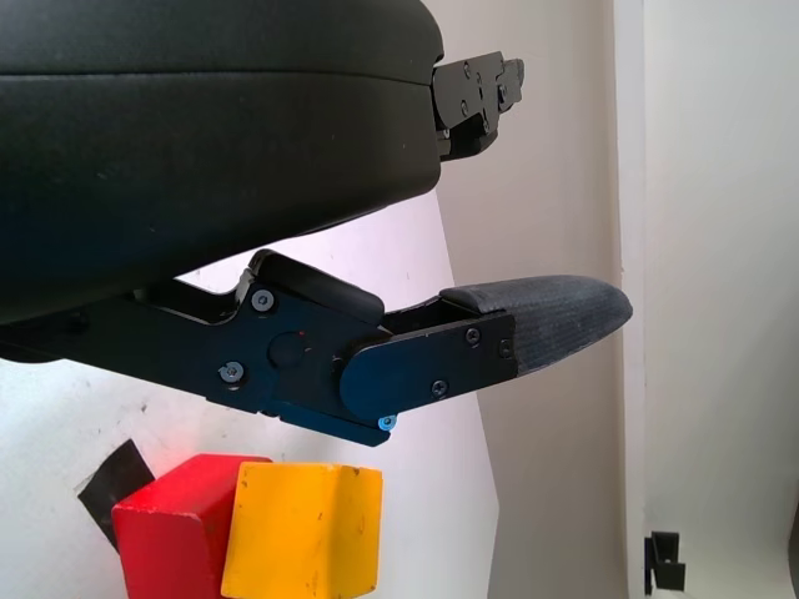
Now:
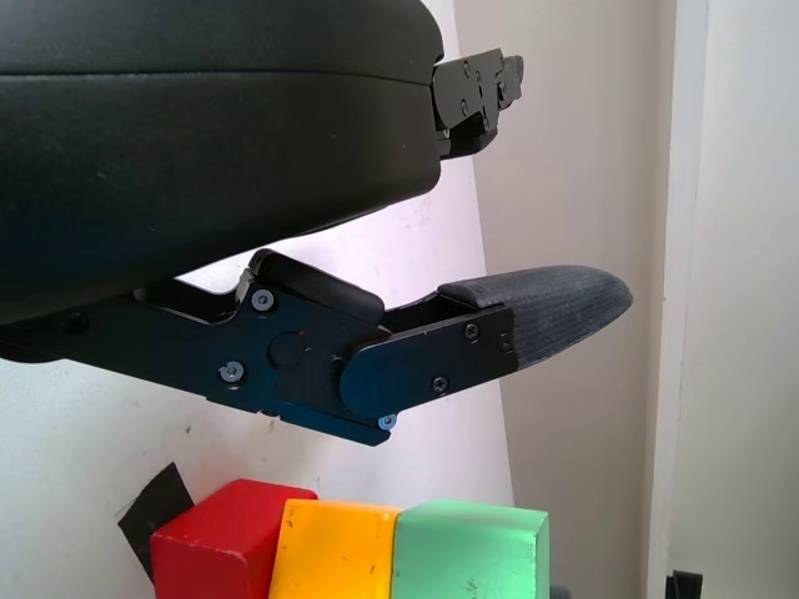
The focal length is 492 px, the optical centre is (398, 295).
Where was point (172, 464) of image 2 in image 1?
[130, 441]
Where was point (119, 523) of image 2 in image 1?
[79, 496]
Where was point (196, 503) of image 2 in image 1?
[157, 477]
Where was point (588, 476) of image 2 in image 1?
[564, 447]
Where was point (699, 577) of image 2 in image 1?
[676, 535]
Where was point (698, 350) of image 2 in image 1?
[659, 316]
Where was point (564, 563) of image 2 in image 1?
[549, 534]
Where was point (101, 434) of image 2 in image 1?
[54, 412]
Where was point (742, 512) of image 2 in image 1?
[710, 469]
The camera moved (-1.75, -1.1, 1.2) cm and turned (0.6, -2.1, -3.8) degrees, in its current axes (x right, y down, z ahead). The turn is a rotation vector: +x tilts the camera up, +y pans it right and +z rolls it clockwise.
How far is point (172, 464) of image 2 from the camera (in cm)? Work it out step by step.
In image 1: (130, 441)
Lens distortion: small
Corrected for the turn = (130, 441) rotated by (-0.6, 2.1, 3.8) degrees = (143, 427)
Parallax in y = 427 − 464 = -37 px
Pixels from centre = 427 − 295 = 132 px
Depth = (focal length × move down − pixels from centre × move ahead) ÷ parallax = (492 × (-1.1) − 132 × 1.2) ÷ (-37) = (-541.2 − 158.4) ÷ (-37) = -699.6 ÷ (-37) = 18.9 cm
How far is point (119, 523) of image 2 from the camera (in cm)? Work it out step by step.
In image 1: (79, 496)
Lens distortion: small
Corrected for the turn = (79, 496) rotated by (-0.6, 2.1, 3.8) degrees = (90, 477)
Parallax in y = 477 − 523 = -46 px
Pixels from centre = 477 − 295 = 182 px
Depth = (focal length × move down − pixels from centre × move ahead) ÷ parallax = (492 × (-1.1) − 182 × 1.2) ÷ (-46) = (-541.2 − 218.4) ÷ (-46) = -759.6 ÷ (-46) = 16.5 cm
